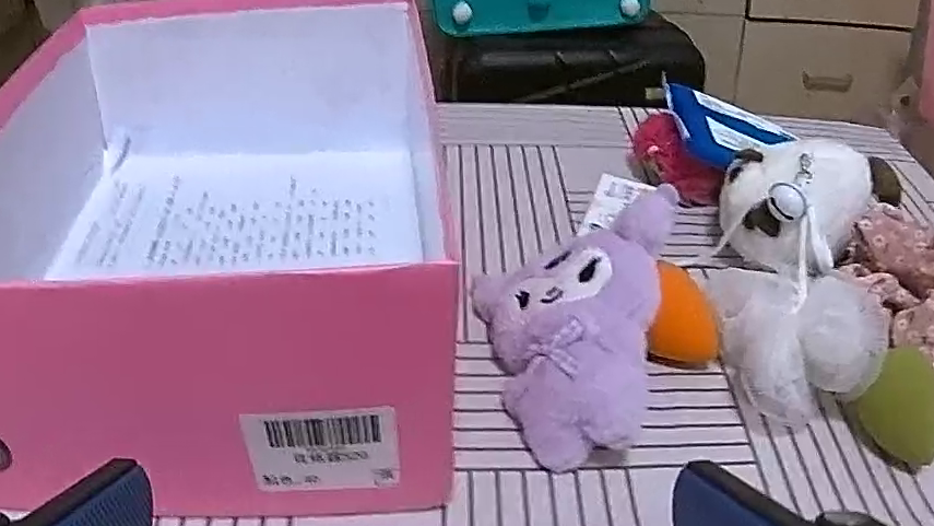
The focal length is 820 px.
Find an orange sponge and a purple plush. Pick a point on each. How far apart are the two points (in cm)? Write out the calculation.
Orange sponge: at (683, 335), depth: about 33.4 cm
Purple plush: at (568, 319), depth: about 31.0 cm
Difference in the image plane: about 5.6 cm
Depth difference = 33.4 - 31.0 = 2.4 cm
Straight-line distance = sqrt(difference in the image plane^2 + depth difference^2) = sqrt(5.6^2 + 2.4^2) = 6.1 cm
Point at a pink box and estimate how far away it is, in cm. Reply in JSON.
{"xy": [186, 246], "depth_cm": 43.1}
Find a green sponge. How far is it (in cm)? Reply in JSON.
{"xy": [901, 413], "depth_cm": 28.5}
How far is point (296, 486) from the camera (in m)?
0.274
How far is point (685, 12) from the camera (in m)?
1.196
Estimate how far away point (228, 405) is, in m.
0.250
